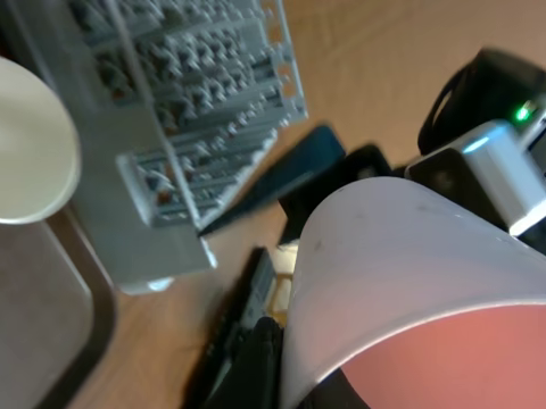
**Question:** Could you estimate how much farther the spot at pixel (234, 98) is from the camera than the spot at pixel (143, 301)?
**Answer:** Approx. 221 mm

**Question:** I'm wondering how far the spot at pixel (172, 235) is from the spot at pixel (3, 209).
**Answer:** Approx. 140 mm

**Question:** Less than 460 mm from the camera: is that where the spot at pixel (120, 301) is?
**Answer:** Yes

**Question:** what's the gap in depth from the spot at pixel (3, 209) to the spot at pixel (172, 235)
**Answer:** Approx. 133 mm

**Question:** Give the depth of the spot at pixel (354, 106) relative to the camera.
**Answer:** Approx. 862 mm

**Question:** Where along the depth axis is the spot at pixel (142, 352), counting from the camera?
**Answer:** Approx. 355 mm

